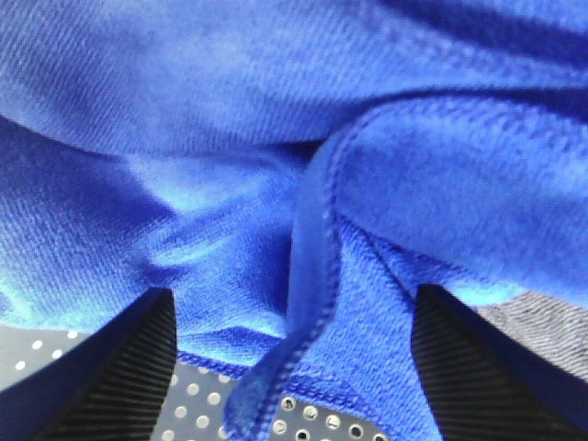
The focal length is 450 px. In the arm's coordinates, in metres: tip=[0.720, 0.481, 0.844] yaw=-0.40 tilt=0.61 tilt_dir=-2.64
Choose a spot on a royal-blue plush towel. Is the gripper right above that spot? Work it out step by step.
Royal-blue plush towel: pixel (277, 138)
Spot straight below the gripper: (292, 319)
Offset right in the image ≈ -0.013 m
Offset up in the image ≈ 0.042 m
Image right, in the arm's axes = (cos(yaw), sin(yaw)) = (cos(-0.40), sin(-0.40)) = (0.921, -0.389)
Image up, in the arm's axes = (-sin(yaw), cos(yaw)) = (0.389, 0.921)
Move = offset right * image right + offset up * image up = -0.013 * (0.921, -0.389) + 0.042 * (0.389, 0.921) = (0.004, 0.044) m
New position = tip + move = (0.720, 0.481) + (0.004, 0.044) = (0.724, 0.525) m
Distance to move = sqrt(0.004^2 + 0.044^2) = 0.044 m
Lined up (within 0.02 m)? 0.044 >= 0.02, so no
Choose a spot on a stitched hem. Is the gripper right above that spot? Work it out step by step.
Stitched hem: pixel (312, 266)
Spot straight below the gripper: (292, 319)
Offset right in the image ≈ 0.003 m
Offset up in the image ≈ 0.025 m
Image right, in the arm's axes = (cos(yaw), sin(yaw)) = (cos(-0.40), sin(-0.40)) = (0.921, -0.389)
Image up, in the arm's axes = (-sin(yaw), cos(yaw)) = (0.389, 0.921)
Move = offset right * image right + offset up * image up = 0.003 * (0.921, -0.389) + 0.025 * (0.389, 0.921) = (0.012, 0.022) m
New position = tip + move = (0.720, 0.481) + (0.012, 0.022) = (0.732, 0.503) m
Distance to move = sqrt(0.012^2 + 0.022^2) = 0.025 m
Lined up (within 0.02 m)? 0.025 >= 0.02, so no
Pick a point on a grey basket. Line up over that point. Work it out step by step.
Grey basket: pixel (331, 414)
Spot straight below the gripper: (292, 319)
Offset right in the image ≈ 0.014 m
Offset up in the image ≈ -0.096 m
Image right, in the arm's axes = (cos(yaw), sin(yaw)) = (cos(-0.40), sin(-0.40)) = (0.921, -0.389)
Image up, in the arm's axes = (-sin(yaw), cos(yaw)) = (0.389, 0.921)
Move = offset right * image right + offset up * image up = 0.014 * (0.921, -0.389) + (-0.096) * (0.389, 0.921) = (-0.024, -0.094) m
New position = tip + move = (0.720, 0.481) + (-0.024, -0.094) = (0.696, 0.387) m
Distance to move = sqrt((-0.024)^2 + (-0.094)^2) = 0.097 m
Already lined up (within 0.02 m)? 0.097 >= 0.02, so no
